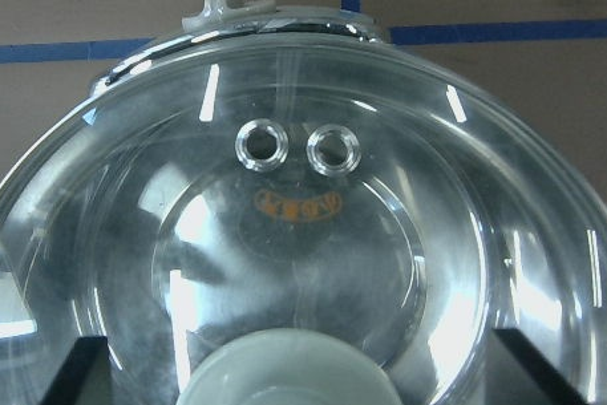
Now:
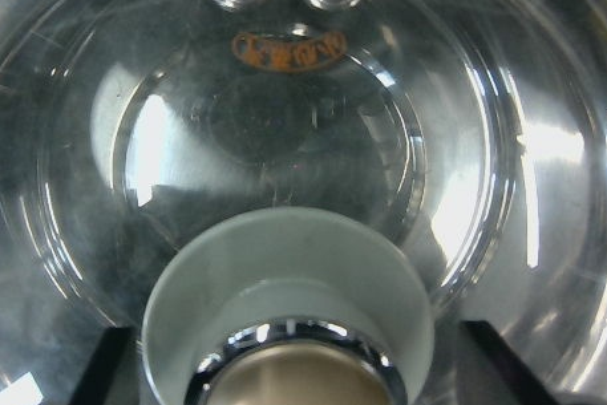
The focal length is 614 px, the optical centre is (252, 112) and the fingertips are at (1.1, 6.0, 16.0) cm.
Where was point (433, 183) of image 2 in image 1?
[434, 301]
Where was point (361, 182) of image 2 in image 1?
[368, 298]
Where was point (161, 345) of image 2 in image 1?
out of view
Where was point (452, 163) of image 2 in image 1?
[451, 285]
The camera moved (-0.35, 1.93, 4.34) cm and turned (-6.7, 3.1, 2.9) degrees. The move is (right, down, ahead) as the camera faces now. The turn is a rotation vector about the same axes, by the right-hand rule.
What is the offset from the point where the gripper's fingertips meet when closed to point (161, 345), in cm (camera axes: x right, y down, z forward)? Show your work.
In image 1: out of view, so can't triangulate
Depth by eye ≈ 14.2 cm
Right of the camera = (x - centre x) · depth / focal length = (161 - 252) · 14.2 / 614 = -2.1 cm
Down from the camera = (y - centre y) · depth / focal length = (345 - 112) · 14.2 / 614 = 5.4 cm
Offset = (right, down, depth) - fingertips = (-2.1, 5.4, 14.2) - (1.1, 6.0, 16.0) = (-3.2, -0.6, -1.8) cm
Would the fingertips close on that exact spot? maybe
